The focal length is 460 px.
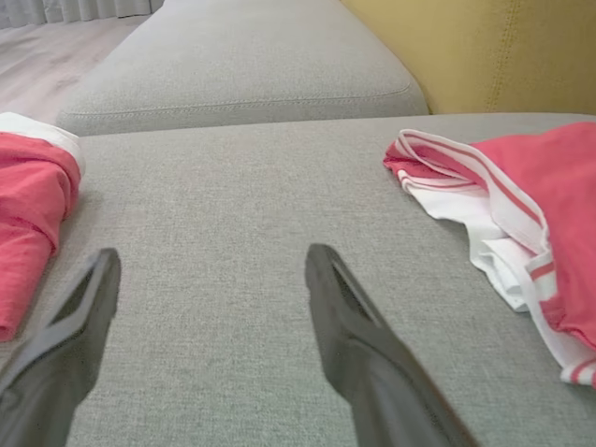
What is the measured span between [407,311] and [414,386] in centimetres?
16.2

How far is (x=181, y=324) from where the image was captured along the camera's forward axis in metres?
0.221

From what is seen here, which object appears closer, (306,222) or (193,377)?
(193,377)

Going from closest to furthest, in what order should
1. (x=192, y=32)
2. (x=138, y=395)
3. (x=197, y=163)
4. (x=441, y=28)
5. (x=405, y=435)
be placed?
(x=405, y=435) < (x=138, y=395) < (x=197, y=163) < (x=441, y=28) < (x=192, y=32)

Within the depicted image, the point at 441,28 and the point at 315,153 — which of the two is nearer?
the point at 315,153

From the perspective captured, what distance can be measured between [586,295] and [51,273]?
0.260 meters

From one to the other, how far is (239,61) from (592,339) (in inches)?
24.86

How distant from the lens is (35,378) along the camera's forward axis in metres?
0.065

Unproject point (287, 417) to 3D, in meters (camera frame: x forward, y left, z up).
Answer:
(0.189, 0.004, -0.079)

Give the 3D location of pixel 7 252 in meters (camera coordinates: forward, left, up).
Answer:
(0.221, 0.153, -0.015)

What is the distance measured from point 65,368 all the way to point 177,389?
0.432 ft

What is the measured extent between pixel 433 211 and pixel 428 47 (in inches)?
20.07

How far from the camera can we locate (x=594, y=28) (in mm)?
562

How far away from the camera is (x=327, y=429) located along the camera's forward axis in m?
0.186

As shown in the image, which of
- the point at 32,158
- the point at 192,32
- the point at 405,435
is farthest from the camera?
the point at 192,32

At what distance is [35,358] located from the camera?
68 mm

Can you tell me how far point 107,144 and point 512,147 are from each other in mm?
329

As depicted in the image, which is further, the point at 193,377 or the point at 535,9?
the point at 535,9

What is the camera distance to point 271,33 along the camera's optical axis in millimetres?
859

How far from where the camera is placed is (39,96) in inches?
71.06

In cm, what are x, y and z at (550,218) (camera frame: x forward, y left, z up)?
(26.4, -12.8, 0.3)

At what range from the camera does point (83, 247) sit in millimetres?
265

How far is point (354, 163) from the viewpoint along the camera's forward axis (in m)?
0.367
